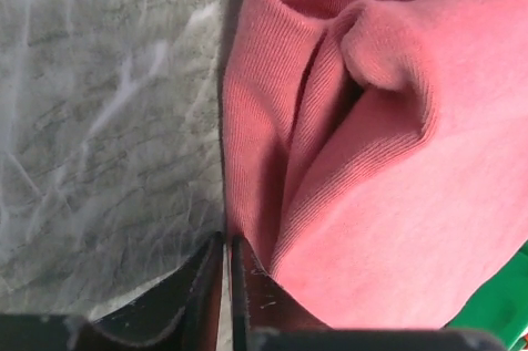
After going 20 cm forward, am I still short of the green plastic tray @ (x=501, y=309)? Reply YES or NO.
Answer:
NO
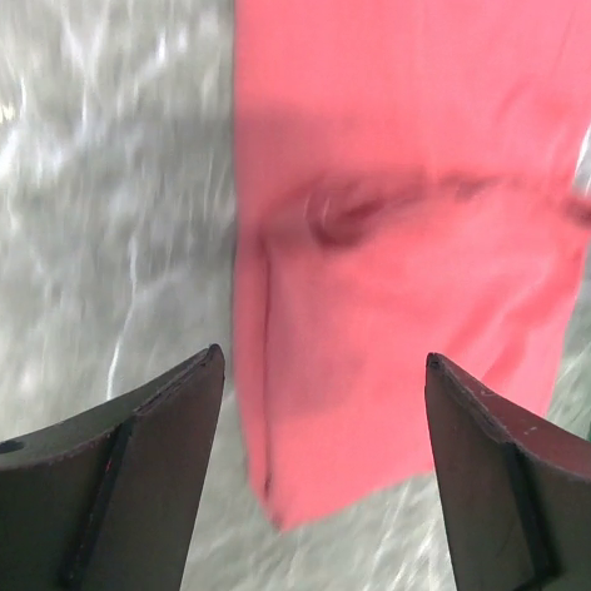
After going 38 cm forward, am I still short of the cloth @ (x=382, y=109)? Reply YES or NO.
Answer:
NO
